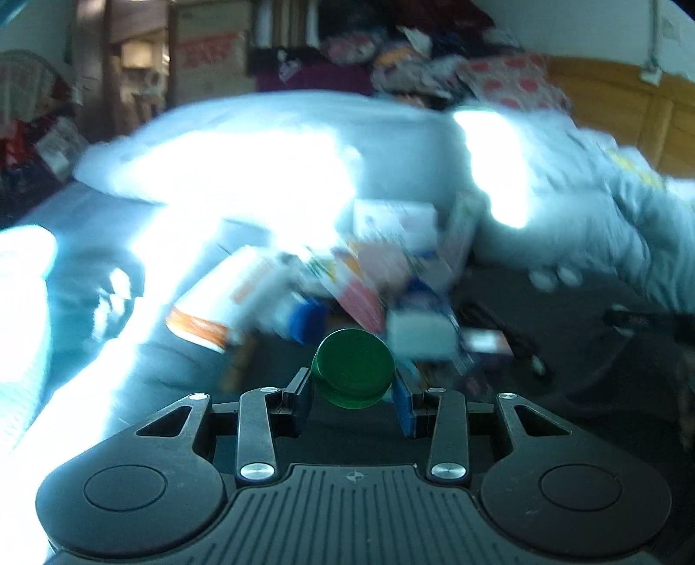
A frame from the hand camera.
From the viewpoint of this photo, the point at <450, 211> is 39 cm away.
The point at <583, 86> appears at a camera distance of 86 cm.
Seen from the camera, the point at <332, 274> lies at a depth of 29 cm.
Of the two, the point at <134, 359> and the point at <122, 74>, the one nearest the camera is the point at <134, 359>.
For the point at <173, 174> versus the point at <344, 376>, the deeper object is the point at <173, 174>.
The point at <173, 174> and the point at <450, 211> are 46 cm apart.
